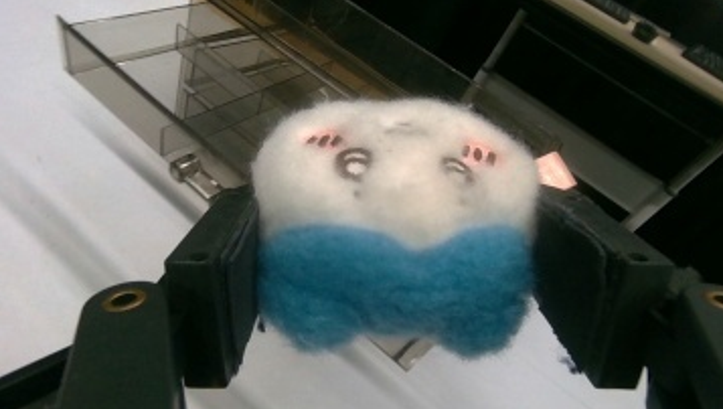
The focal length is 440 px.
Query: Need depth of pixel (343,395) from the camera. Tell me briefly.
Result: The z-distance from the camera to pixel (343,395) is 23.0 cm.
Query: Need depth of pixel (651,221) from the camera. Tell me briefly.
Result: The z-distance from the camera to pixel (651,221) is 189.2 cm.
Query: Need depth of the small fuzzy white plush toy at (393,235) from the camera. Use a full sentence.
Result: The z-distance from the camera to the small fuzzy white plush toy at (393,235) is 7.8 cm.
